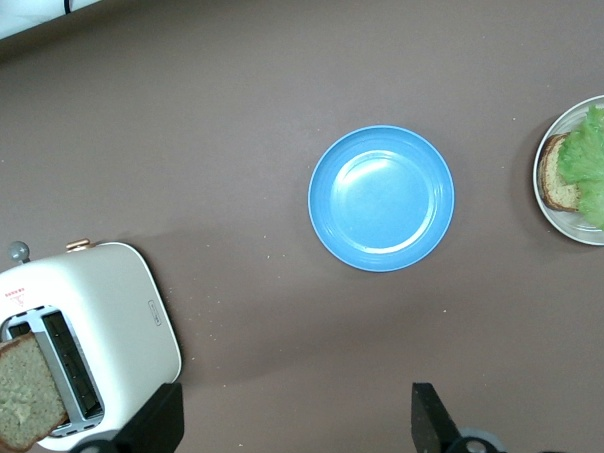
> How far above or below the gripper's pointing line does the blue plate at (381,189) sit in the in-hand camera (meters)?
up: 0.105 metres
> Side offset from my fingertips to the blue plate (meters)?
right: 0.091 metres
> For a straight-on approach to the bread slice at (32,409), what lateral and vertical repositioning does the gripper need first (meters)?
left: 0.297 metres; down: 0.133 metres
